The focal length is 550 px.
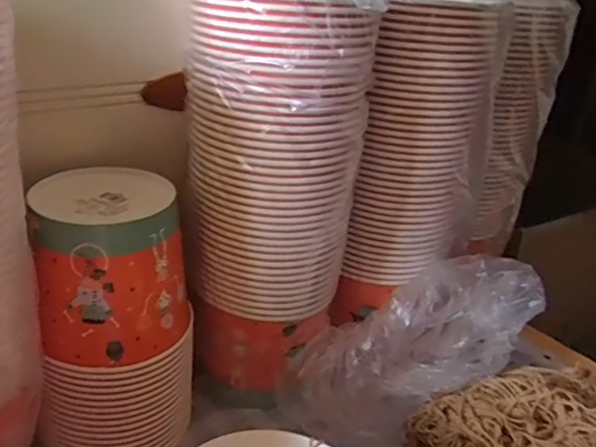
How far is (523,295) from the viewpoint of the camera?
59.3 cm

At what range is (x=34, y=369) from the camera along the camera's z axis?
0.411 m

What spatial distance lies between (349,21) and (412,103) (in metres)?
0.152

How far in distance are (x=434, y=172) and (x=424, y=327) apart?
0.164 metres

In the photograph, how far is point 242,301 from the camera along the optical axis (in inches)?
21.63

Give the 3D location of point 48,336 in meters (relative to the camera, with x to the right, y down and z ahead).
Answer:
(-0.216, 0.099, 0.465)

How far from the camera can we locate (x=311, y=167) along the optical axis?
1.628 feet

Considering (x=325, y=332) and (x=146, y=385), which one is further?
(x=325, y=332)

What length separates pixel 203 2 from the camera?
45.1 cm

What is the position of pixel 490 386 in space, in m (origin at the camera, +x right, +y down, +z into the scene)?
(0.198, 0.168, 0.608)

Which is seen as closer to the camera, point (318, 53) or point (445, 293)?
point (318, 53)

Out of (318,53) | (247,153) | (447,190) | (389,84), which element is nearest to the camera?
(318,53)

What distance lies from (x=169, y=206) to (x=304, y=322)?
0.679ft

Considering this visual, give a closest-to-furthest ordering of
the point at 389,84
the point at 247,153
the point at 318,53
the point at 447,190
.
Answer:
the point at 318,53, the point at 247,153, the point at 389,84, the point at 447,190

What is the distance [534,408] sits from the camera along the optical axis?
1.944ft

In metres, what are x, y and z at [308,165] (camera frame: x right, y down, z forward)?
(0.009, -0.052, 0.494)

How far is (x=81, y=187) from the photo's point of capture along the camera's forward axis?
50.9 cm

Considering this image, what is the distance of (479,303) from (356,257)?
0.134 meters

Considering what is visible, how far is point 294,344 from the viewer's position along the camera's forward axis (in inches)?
23.50

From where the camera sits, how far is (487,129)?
609mm

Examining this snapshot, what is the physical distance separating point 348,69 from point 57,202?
0.922 feet

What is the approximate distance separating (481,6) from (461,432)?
1.371ft
